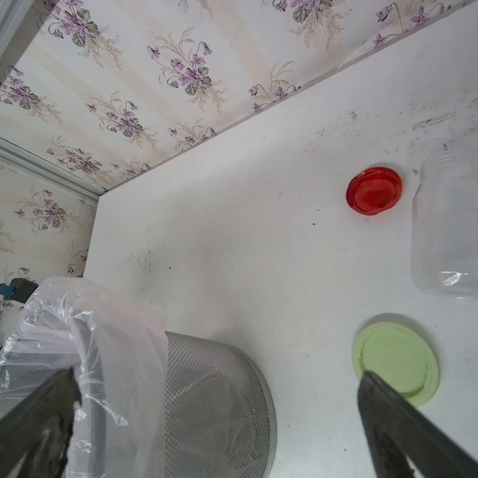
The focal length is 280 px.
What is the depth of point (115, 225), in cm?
77.7
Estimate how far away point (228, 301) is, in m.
0.465
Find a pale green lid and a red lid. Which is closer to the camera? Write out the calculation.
Pale green lid: at (391, 351), depth ≈ 30.8 cm
Red lid: at (375, 187), depth ≈ 37.2 cm
Compare the depths: 30.8 < 37.2
Closer to the camera: pale green lid
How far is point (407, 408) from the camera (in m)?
0.074
